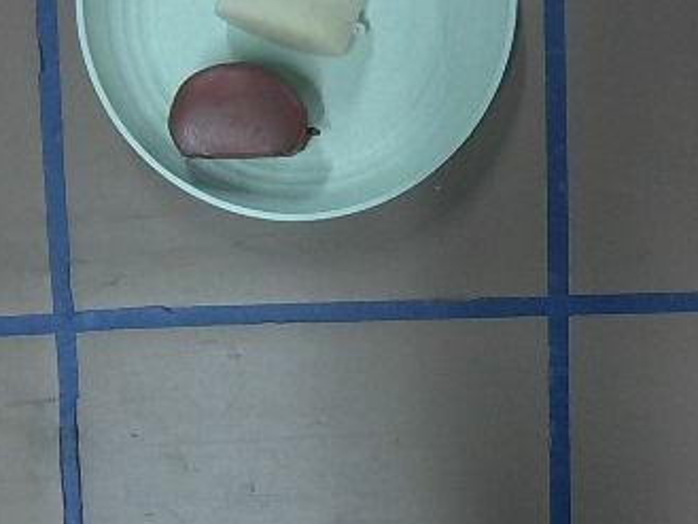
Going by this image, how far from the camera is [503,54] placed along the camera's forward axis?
17.63 inches

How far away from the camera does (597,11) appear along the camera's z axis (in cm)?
47.2

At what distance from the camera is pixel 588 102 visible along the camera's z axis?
474mm

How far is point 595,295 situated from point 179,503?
22.9cm

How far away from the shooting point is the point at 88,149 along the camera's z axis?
18.79 inches

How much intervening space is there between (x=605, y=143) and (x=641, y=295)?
0.250 feet

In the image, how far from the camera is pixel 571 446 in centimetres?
48.2

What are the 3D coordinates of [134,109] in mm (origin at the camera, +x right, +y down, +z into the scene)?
(-101, -72, 463)

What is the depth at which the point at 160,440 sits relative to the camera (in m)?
0.484

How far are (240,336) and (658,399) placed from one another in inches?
8.16

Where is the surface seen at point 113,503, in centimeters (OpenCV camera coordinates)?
(-11.7, 12.1, 48.5)

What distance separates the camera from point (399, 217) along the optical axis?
1.567 ft

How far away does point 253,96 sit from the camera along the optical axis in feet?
1.424

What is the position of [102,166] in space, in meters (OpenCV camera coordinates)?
(-0.120, -0.046, 0.478)

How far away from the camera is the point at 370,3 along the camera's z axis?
470mm

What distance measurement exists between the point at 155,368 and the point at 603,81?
25.8 cm

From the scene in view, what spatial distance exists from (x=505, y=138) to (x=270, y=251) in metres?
0.126

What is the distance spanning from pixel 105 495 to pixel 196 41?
0.228 m
